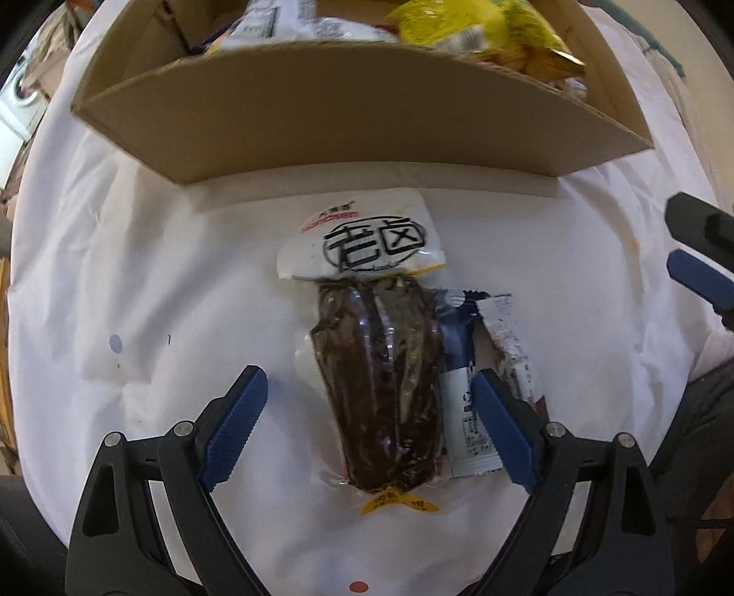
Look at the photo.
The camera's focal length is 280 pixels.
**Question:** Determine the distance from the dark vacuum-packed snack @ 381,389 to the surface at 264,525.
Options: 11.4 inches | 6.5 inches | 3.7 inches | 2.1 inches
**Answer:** 3.7 inches

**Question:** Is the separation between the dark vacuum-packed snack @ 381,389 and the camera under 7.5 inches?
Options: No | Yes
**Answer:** Yes

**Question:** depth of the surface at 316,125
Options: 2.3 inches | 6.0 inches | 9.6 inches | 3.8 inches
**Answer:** 3.8 inches

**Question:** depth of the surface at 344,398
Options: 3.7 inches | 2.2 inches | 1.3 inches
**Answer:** 3.7 inches

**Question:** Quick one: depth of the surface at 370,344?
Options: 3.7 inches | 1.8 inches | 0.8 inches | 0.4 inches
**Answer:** 3.7 inches

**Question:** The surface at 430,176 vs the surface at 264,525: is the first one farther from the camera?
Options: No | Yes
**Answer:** Yes

